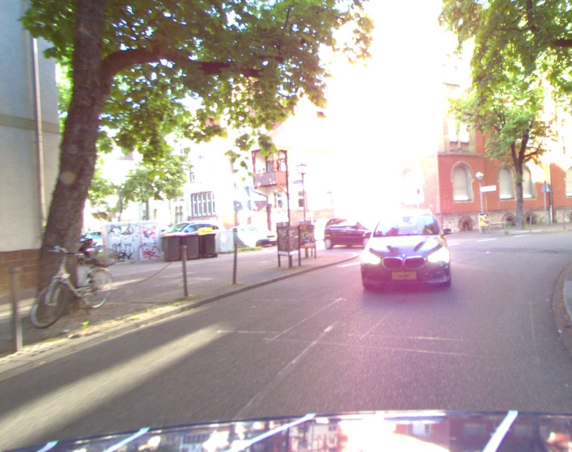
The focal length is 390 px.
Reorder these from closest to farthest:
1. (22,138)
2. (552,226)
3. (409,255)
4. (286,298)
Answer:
1. (409,255)
2. (286,298)
3. (22,138)
4. (552,226)

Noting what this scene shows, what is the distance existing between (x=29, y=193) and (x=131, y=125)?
270 cm

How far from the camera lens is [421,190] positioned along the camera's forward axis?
2505 centimetres

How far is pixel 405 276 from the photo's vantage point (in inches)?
283

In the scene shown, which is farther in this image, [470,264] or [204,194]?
[204,194]

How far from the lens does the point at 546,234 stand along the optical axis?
63.6ft

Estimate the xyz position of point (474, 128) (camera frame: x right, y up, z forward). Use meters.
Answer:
(11.32, 5.84, 21.36)

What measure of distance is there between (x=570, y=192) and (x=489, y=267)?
23.9 m

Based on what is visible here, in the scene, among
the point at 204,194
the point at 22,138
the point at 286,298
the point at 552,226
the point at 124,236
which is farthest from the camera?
the point at 204,194

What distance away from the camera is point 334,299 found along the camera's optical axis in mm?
7924

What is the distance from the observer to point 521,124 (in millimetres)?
18999

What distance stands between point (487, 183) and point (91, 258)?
25048mm

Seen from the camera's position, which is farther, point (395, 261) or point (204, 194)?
point (204, 194)

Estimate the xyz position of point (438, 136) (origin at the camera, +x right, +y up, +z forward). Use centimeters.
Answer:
(1001, 584, 2377)

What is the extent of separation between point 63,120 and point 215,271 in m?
7.03

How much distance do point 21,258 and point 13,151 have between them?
2.45 m

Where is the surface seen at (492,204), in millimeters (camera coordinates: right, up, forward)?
(14929, 1493, 25523)

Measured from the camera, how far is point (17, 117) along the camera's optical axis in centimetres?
1074

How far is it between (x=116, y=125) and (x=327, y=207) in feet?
113

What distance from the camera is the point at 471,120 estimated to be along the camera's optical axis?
70.8 ft

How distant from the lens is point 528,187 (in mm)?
26459

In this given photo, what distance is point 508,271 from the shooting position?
30.3ft

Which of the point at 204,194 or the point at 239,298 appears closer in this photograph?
the point at 239,298
